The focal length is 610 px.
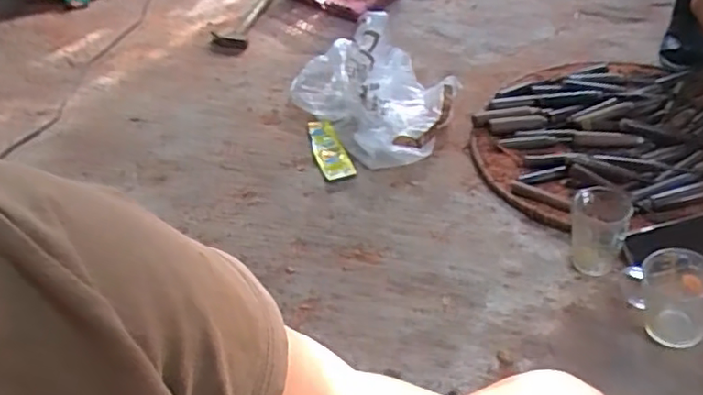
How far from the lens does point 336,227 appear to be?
978mm

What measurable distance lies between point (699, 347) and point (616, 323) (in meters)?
0.10

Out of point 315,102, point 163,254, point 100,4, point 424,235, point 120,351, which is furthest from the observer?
point 100,4

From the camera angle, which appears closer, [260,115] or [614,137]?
[614,137]

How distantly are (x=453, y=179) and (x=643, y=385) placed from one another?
446 millimetres

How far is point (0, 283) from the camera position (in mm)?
181

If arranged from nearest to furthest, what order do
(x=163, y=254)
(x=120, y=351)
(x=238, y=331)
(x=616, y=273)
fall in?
(x=120, y=351)
(x=163, y=254)
(x=238, y=331)
(x=616, y=273)

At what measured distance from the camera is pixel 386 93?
1168 mm

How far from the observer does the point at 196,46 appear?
4.317 feet

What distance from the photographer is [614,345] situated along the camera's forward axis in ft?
2.57

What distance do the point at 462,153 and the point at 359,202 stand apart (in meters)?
0.22

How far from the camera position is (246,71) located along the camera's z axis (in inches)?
48.95

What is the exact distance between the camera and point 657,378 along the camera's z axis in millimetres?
736

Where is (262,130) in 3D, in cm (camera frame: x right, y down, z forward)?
(-16.5, -12.6, 115.9)

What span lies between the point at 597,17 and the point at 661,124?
1.536ft

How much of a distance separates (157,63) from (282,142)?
13.87 inches

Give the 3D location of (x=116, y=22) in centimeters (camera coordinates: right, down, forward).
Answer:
(-50.3, -37.9, 135.3)

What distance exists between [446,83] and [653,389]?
24.79 inches

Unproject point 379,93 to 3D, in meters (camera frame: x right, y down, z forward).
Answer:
(0.056, -0.201, 1.180)

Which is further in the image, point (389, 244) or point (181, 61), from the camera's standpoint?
point (181, 61)

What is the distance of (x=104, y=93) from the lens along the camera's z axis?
1225mm

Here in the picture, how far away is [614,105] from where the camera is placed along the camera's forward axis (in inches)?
42.43

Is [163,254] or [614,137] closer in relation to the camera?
[163,254]
